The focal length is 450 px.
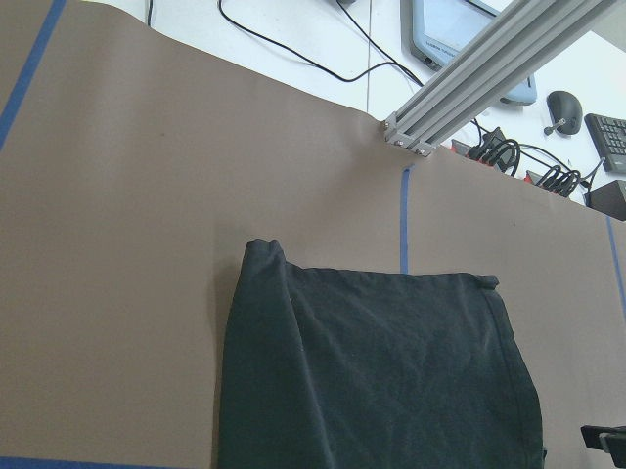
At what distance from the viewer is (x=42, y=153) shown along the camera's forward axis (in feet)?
1.228

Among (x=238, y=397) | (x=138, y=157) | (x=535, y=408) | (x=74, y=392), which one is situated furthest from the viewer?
(x=535, y=408)

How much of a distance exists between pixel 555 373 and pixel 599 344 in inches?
4.28

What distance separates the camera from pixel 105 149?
40.0 centimetres

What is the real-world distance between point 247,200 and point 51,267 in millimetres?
178

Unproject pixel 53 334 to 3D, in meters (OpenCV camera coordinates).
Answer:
(-0.191, 0.072, 0.334)

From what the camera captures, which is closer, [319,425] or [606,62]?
[319,425]

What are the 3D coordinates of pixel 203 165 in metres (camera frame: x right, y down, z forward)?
(-0.105, -0.069, 0.438)

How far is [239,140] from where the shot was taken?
0.465 meters

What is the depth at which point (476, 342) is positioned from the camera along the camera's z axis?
1.652ft

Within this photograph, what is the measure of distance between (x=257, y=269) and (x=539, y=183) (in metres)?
0.557

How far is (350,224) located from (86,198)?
256 millimetres

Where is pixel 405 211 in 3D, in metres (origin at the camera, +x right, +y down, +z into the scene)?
(0.108, -0.030, 0.534)

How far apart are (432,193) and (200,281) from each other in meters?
0.313

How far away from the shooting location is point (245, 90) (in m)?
0.491

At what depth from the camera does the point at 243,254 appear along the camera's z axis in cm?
42.5

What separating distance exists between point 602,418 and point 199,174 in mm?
564

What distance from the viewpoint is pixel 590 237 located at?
2.259 ft

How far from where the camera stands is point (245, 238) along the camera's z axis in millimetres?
432

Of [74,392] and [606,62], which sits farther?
[606,62]

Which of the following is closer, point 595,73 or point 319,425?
point 319,425

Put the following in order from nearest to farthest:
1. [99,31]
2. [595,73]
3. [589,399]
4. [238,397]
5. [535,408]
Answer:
1. [238,397]
2. [99,31]
3. [535,408]
4. [589,399]
5. [595,73]

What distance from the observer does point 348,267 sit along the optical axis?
473 millimetres
